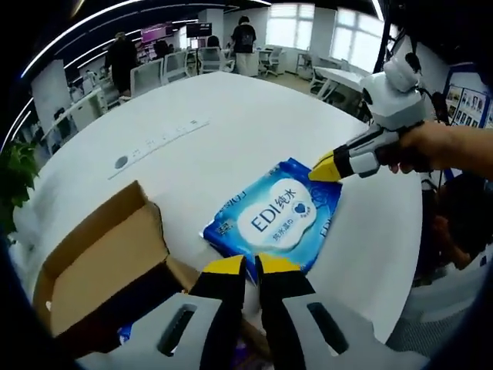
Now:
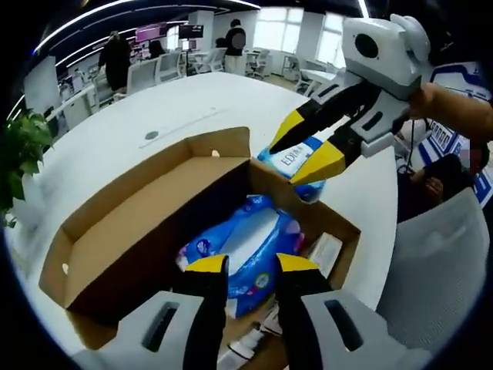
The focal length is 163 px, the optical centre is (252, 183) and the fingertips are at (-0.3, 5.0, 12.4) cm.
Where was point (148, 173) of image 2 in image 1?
[103, 223]
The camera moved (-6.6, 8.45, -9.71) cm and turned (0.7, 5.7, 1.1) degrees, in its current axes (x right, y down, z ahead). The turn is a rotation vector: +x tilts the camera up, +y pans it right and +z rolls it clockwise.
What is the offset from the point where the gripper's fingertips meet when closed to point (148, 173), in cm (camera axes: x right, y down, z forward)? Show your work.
Match in image 1: (103, 223)
Lens distortion: too large to triangulate
Estimated depth ≈ 23.2 cm
Right of the camera ≈ -17.3 cm
Down from the camera ≈ -1.5 cm
From the fingertips = (right, down, depth) − fingertips = (-17.3, -1.5, 23.2) − (-0.3, 5.0, 12.4) = (-17.0, -6.5, 10.8) cm
Between the fingers? no
